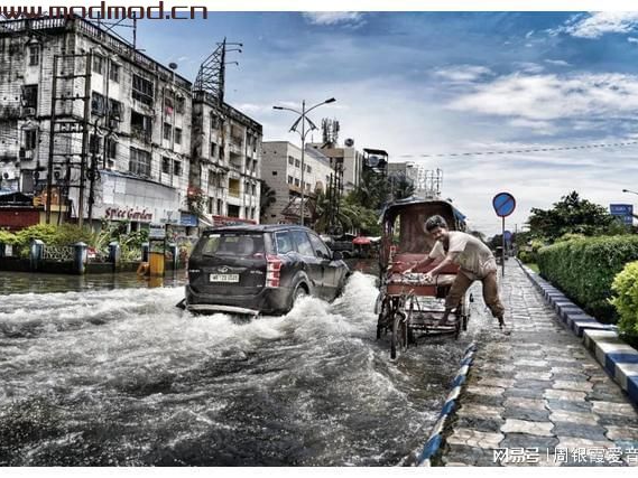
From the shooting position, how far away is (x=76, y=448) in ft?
11.2

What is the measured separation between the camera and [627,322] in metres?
5.76

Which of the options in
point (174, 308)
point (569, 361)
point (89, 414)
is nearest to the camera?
point (89, 414)

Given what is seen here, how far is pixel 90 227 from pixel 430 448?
24.1 meters

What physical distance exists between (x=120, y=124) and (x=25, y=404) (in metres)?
32.0

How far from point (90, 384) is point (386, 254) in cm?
838

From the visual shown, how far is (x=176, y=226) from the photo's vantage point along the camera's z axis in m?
38.2

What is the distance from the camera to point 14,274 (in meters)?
17.7

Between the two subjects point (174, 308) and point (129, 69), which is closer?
point (174, 308)

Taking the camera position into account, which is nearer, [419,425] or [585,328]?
[419,425]

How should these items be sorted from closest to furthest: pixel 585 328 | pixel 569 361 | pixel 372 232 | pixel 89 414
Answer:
pixel 89 414 < pixel 569 361 < pixel 585 328 < pixel 372 232

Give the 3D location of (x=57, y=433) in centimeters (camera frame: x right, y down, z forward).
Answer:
(-163, 122, 364)

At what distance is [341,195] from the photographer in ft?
203

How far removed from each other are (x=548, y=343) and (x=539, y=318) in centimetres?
251

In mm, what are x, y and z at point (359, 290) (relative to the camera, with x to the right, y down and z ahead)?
(781, 999, 11348)

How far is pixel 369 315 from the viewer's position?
9.47m

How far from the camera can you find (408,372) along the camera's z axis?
5711 mm

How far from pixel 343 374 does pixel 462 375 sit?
1088mm

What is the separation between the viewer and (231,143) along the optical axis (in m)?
47.8

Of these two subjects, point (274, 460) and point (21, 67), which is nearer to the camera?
point (274, 460)

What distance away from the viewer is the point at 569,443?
3374 millimetres

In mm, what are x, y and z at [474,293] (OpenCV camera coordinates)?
(4013, 1414, 15098)

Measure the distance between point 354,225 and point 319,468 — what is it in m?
57.0
